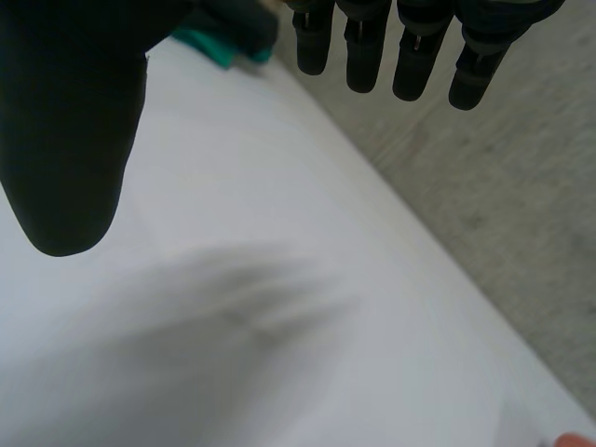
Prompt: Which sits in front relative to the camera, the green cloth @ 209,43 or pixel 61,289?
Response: pixel 61,289

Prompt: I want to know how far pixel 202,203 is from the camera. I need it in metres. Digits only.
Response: 0.306

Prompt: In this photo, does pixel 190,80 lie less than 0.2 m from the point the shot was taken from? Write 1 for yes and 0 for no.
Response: 0

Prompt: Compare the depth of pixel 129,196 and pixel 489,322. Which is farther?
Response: pixel 489,322

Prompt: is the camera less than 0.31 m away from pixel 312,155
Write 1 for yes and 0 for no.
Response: 0

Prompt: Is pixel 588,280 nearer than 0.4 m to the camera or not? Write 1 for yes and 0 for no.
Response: 0

